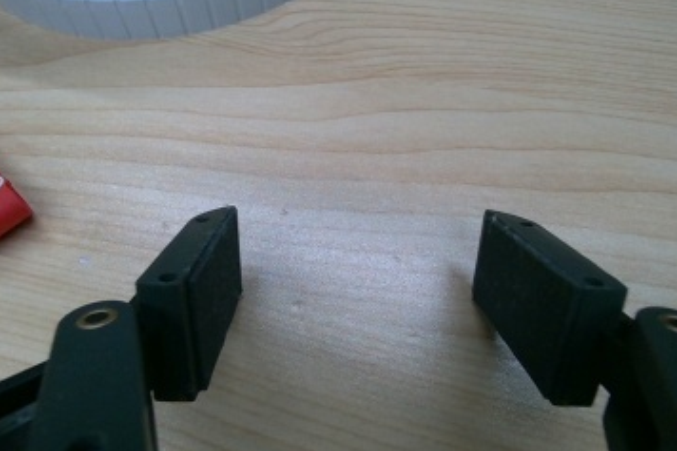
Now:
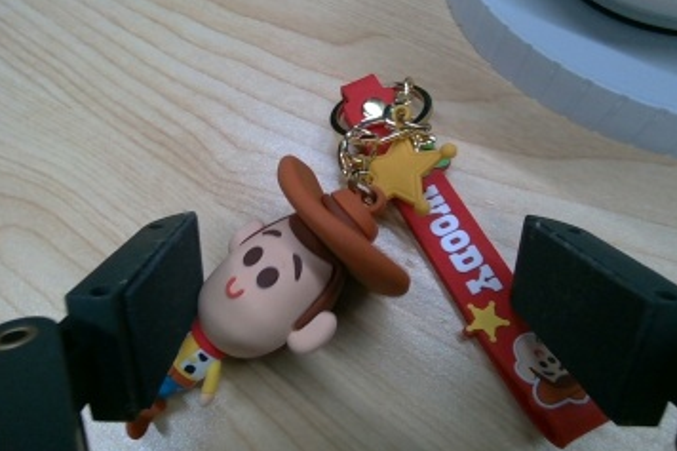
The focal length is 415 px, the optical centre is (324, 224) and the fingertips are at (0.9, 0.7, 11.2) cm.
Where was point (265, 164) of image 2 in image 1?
out of view
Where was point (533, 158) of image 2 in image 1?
[23, 67]
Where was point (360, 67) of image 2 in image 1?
out of view
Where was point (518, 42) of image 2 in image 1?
out of view
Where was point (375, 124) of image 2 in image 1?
out of view
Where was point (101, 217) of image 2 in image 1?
out of view
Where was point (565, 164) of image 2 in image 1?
[50, 64]
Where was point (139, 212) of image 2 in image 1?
out of view
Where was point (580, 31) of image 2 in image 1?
out of view
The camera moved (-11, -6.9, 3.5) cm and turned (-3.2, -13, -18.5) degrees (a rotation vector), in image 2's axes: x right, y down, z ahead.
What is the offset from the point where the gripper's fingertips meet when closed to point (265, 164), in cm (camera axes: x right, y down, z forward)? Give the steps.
Same point in image 1: out of view, so can't triangulate
Depth by eye ~ 12.7 cm
Right of the camera = (x - centre x) * depth / focal length = (265 - 324) * 12.7 / 415 = -1.8 cm
Down from the camera = (y - centre y) * depth / focal length = (164 - 224) * 12.7 / 415 = -1.8 cm
Offset = (right, down, depth) - fingertips = (-1.8, -1.8, 12.7) - (0.9, 0.7, 11.2) = (-2.7, -2.5, 1.5) cm
Would closing now pinch that exact spot? no
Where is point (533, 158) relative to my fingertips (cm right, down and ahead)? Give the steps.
Same point in image 1: (23, 67)
Lens distortion: small
Without the rotation = (23, 67) rotated by (3.2, 13, 18.5) degrees = (201, -7)
Shift in x = 201 - 533 = -332 px
Pixels from centre = 201 - 324 = -123 px
Depth = (focal length * move right - pixels from centre * move ahead) / shift = (415 * (-11) - (-123) * 3.5) / (-332) = (-4565 - (-430.5)) / (-332) = -4134.5 / (-332) = 12.5 cm
Right of the camera = (x - centre x) * depth / focal length = (533 - 324) * 12.5 / 415 = 6.3 cm
Down from the camera = (y - centre y) * depth / focal length = (158 - 224) * 12.5 / 415 = -2.0 cm
Offset = (right, down, depth) - fingertips = (6.3, -2.0, 12.5) - (0.9, 0.7, 11.2) = (5.4, -2.7, 1.3) cm
Would closing now pinch that exact spot? no
